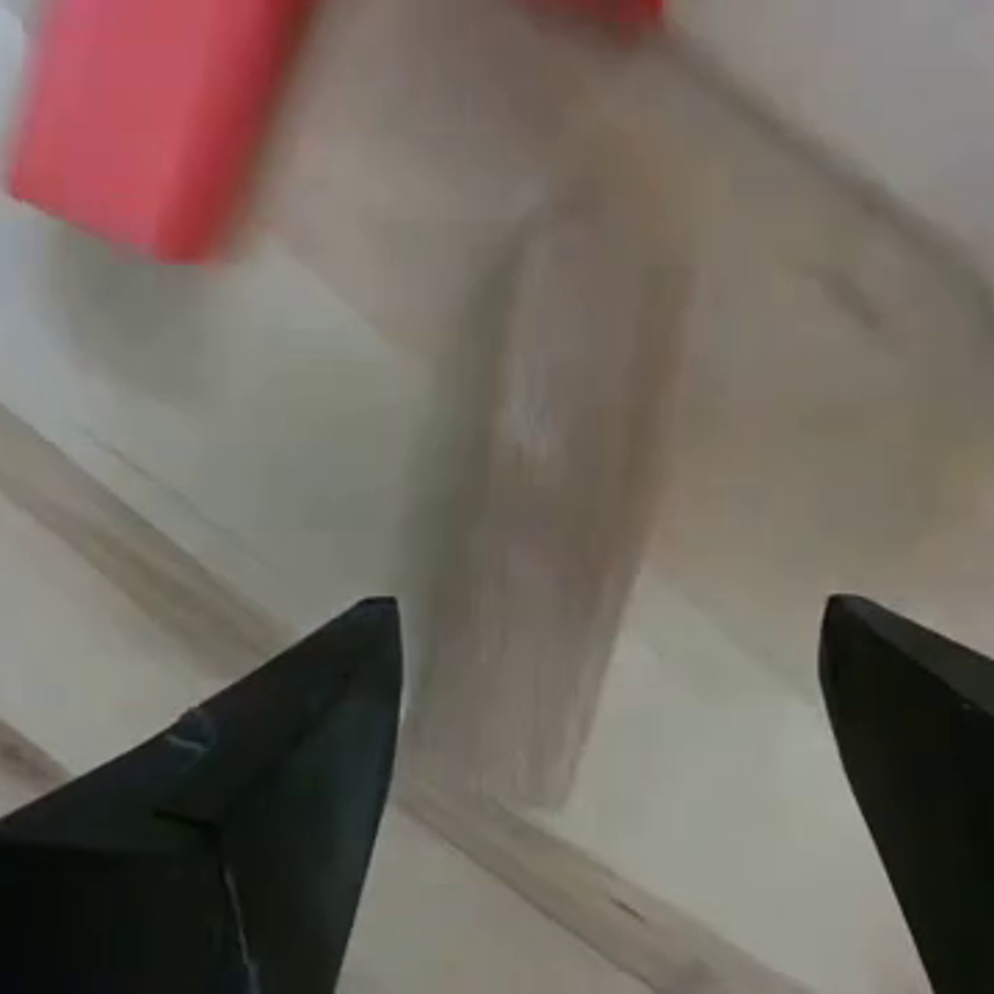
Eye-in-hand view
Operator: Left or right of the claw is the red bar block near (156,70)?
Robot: left
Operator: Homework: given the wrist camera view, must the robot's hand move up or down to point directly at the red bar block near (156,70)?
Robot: up
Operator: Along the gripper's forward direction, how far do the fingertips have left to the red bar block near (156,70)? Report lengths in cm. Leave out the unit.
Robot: 1.7
